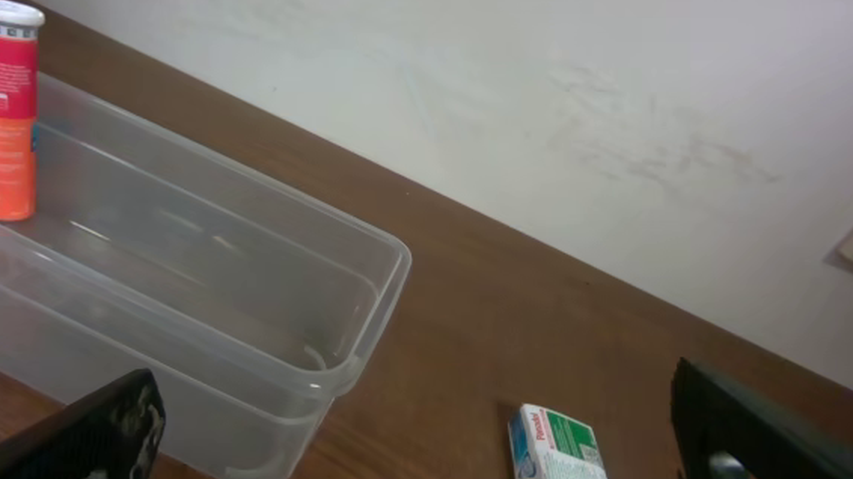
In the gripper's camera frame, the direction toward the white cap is up.
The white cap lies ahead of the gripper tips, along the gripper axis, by 220 mm.
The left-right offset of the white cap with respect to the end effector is 219 mm to the left.
